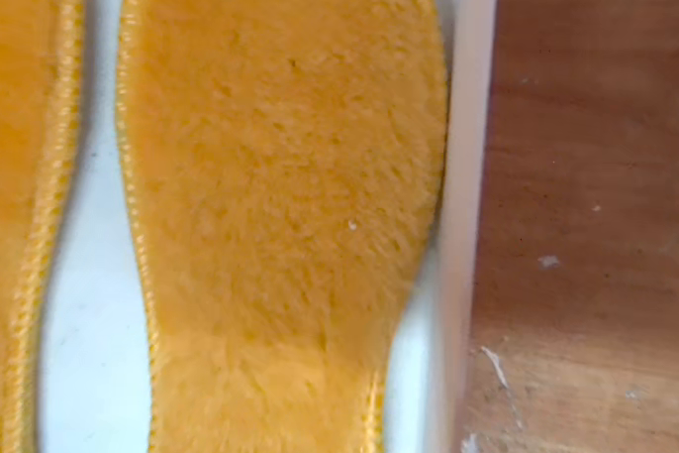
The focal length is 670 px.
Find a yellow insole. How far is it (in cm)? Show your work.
Position in the image: (284, 121)
Endpoints: (140, 279), (415, 279)
Size in the image = 415 − 140 = 275 px
Physical size ≈ 6.6 cm
Depth = focal length × physical size ÷ size in the image = 670 × 6.6 ÷ 275 = 16.1 cm
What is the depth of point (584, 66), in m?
0.154
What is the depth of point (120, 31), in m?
0.165
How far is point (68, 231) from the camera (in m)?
0.176
